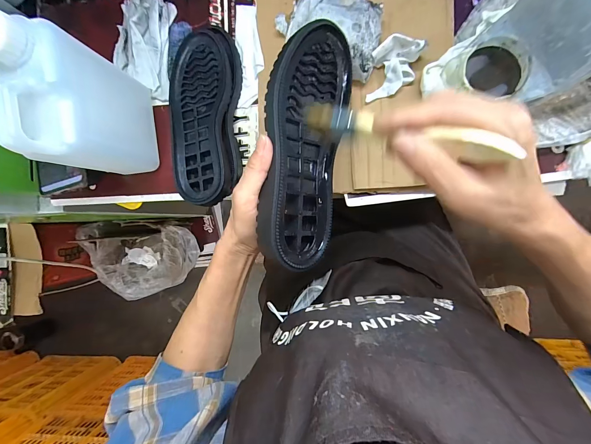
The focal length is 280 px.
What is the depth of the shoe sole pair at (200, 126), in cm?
38.6
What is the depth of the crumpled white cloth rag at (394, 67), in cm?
34.0
